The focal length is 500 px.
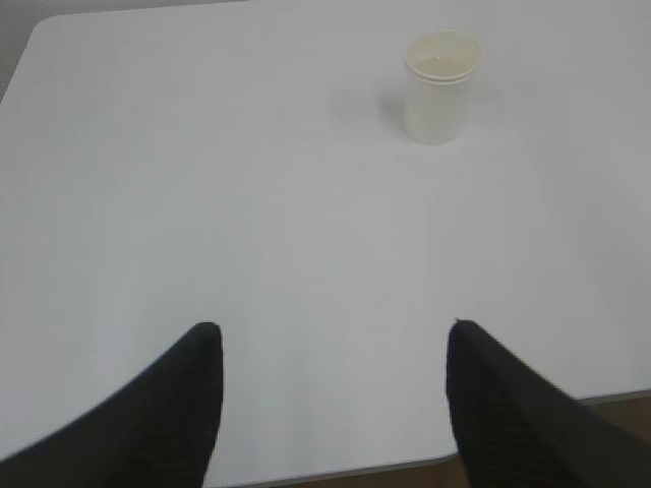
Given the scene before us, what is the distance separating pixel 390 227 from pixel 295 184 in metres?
0.100

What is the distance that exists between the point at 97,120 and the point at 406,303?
1.233 ft

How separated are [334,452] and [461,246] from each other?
0.193 m

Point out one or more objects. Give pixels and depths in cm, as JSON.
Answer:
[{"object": "paper cup", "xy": [440, 87], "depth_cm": 43.1}]

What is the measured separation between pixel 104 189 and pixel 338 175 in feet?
0.719

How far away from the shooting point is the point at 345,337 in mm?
371

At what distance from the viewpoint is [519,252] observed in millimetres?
412

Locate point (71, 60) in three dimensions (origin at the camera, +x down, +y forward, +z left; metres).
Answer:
(-0.198, 0.596, 0.300)

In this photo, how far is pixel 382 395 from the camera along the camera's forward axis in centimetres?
34.3

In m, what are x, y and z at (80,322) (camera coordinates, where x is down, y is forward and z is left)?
(0.073, 0.386, 0.187)

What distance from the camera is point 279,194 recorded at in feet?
1.515

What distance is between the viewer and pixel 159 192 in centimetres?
46.6

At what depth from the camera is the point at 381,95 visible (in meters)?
0.543

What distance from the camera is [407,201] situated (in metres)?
0.452

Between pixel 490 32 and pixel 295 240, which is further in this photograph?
pixel 490 32

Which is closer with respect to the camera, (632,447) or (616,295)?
(632,447)

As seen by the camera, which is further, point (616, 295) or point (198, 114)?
point (198, 114)

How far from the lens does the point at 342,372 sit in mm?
354
